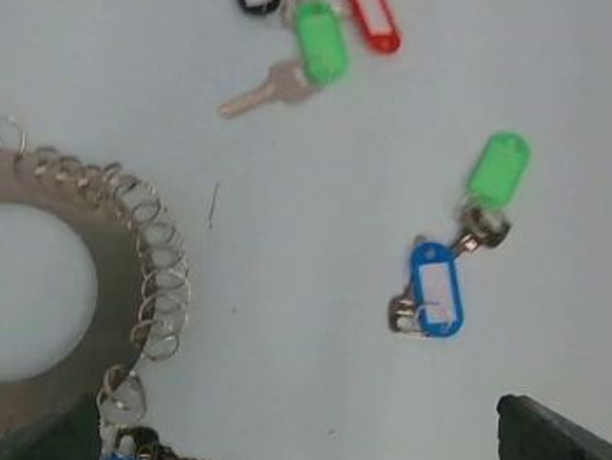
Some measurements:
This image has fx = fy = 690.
The sideways direction that takes the gripper toward the green tag at (504, 160) is right.
The correct sideways move for the gripper to avoid the red tag at (373, 13) is to the left.
With respect to the green tag at (504, 160), the small silver key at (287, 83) is positioned to the left in the frame.
Vertical direction of the red tag at (373, 13) from the small silver key in the frame: up
In image terms, the vertical direction the small silver key must move to reach the green tag at (504, 160) is down.
